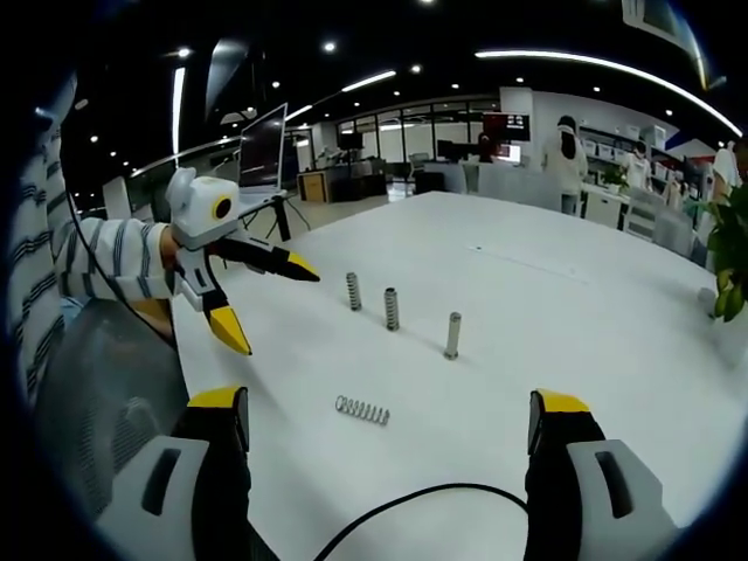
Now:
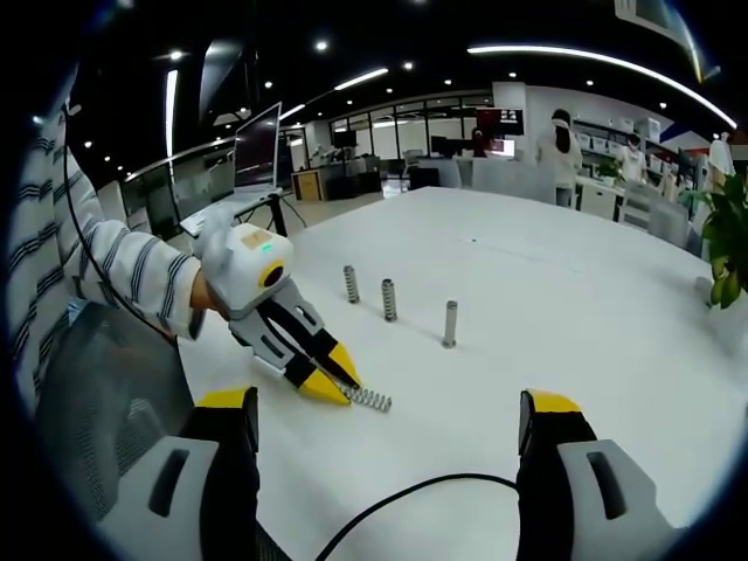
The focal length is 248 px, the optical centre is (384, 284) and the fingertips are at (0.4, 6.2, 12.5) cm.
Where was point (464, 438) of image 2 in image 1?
[464, 449]
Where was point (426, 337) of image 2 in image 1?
[428, 347]
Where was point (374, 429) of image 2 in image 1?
[372, 439]
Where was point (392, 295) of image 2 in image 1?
[394, 304]
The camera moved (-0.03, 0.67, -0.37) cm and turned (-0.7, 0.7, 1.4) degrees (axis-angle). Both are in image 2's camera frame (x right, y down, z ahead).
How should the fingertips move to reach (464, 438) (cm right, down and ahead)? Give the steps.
In image 1: (464, 449)
Lens distortion: too large to triangulate
Estimated depth: about 17.4 cm
Right of the camera: about 6.9 cm
Down from the camera: about 13.2 cm
From the fingertips = (right, down, depth) - fingertips = (6.9, 13.2, 17.4) - (0.4, 6.2, 12.5) = (6.5, 7.0, 4.9) cm
Between the fingers? no
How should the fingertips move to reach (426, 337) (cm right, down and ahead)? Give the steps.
In image 1: (428, 347)
Lens distortion: small
Corrected for the turn = (428, 347) rotated by (0.7, -0.7, -1.4) degrees = (426, 343)
Shift in y = 343 - 337 = 6 px, too small to triangulate
Estimated depth: about 29.1 cm
Right of the camera = (x - centre x) * depth / focal length = (426 - 384) * 29.1 / 248 = 4.9 cm
Down from the camera = (y - centre y) * depth / focal length = (337 - 284) * 29.1 / 248 = 6.2 cm
From the fingertips = (right, down, depth) - fingertips = (4.9, 6.2, 29.1) - (0.4, 6.2, 12.5) = (4.5, 0.0, 16.6) cm
Between the fingers? no
